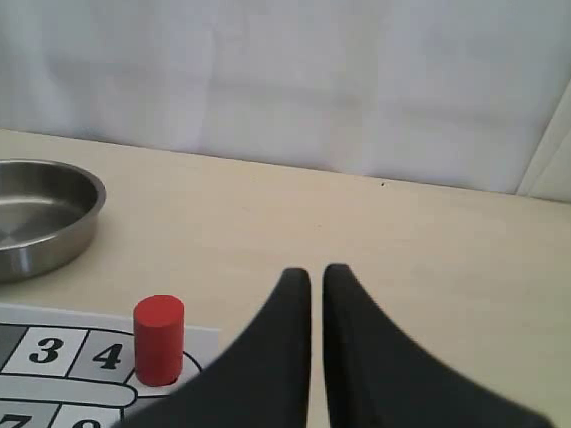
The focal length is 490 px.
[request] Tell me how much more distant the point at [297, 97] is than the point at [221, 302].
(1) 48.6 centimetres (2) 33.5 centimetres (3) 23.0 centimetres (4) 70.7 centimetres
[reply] (3) 23.0 centimetres
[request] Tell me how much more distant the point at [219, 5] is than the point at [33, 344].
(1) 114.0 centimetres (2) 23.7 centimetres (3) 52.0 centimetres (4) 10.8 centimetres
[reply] (2) 23.7 centimetres
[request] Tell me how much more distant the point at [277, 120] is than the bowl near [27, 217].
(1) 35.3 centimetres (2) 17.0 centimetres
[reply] (2) 17.0 centimetres
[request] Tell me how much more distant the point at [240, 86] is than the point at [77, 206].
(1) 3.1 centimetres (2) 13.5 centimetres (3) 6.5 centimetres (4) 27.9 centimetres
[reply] (2) 13.5 centimetres
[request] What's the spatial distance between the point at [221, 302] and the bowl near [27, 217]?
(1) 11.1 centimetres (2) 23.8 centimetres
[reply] (2) 23.8 centimetres
